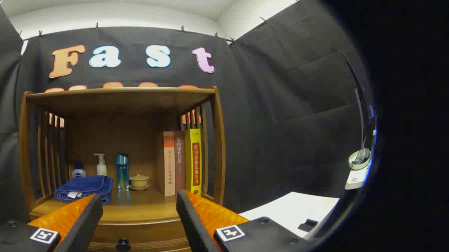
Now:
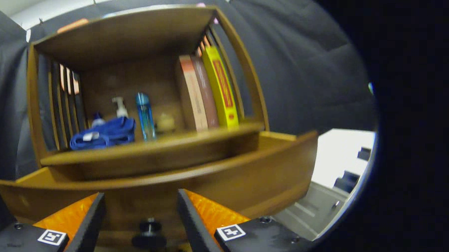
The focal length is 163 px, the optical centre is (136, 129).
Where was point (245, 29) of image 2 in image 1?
[235, 80]
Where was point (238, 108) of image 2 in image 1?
[203, 186]
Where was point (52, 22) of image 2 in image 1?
[50, 37]
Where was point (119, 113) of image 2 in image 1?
[99, 168]
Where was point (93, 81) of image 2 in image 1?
[78, 129]
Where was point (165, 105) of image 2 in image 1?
[141, 164]
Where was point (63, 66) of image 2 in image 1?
[52, 114]
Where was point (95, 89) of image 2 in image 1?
[79, 137]
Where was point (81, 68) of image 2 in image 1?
[69, 115]
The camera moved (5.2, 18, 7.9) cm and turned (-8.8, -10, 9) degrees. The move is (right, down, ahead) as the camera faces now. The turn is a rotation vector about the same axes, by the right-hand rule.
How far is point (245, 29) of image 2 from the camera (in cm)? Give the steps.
In image 1: (235, 80)
Lens distortion: too large to triangulate
Depth by eye ≈ 98.3 cm
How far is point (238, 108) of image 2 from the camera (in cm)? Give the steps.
In image 1: (203, 186)
Lens distortion: too large to triangulate
Depth by eye ≈ 40.8 cm
